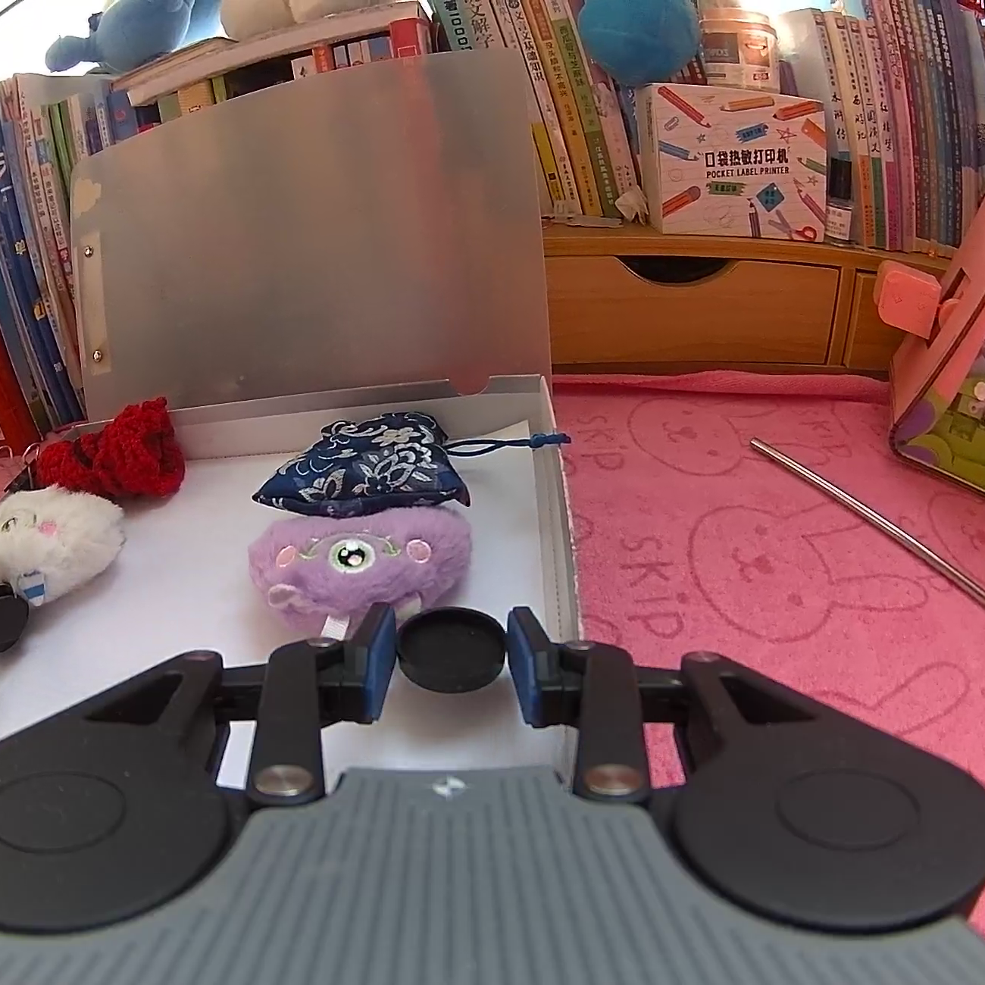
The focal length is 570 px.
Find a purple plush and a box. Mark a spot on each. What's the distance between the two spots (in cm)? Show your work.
Purple plush: pixel (315, 569), depth ~ 17.5 cm
Box: pixel (471, 364), depth ~ 30.6 cm
Difference across the image ~ 10.8 cm
Depth difference = 30.6 - 17.5 = 13.1 cm
Total distance = sqrt(difference across the image**2 + depth difference**2) = sqrt(10.8**2 + 13.1**2) = 17.0 cm
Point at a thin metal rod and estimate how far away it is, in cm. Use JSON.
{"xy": [783, 460], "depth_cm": 25.2}
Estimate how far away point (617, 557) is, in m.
0.221
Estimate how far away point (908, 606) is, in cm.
17.0
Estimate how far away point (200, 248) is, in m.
0.308
